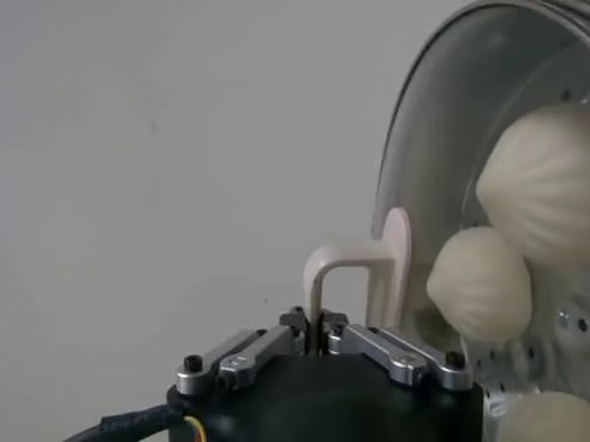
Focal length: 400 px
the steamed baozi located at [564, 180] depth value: 163 millimeters.
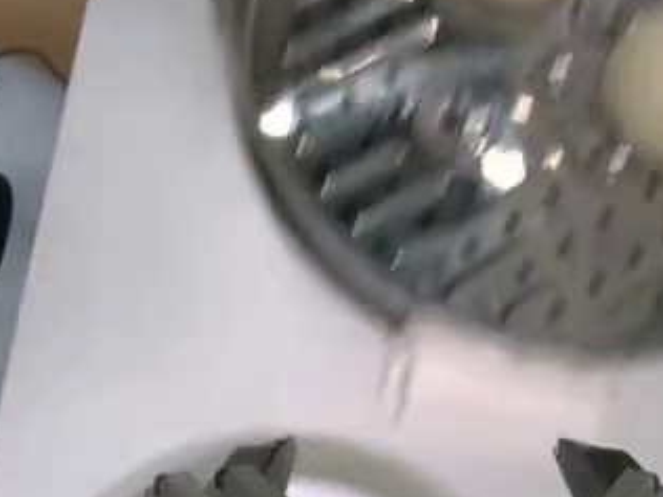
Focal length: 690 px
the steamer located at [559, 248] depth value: 317 millimeters.
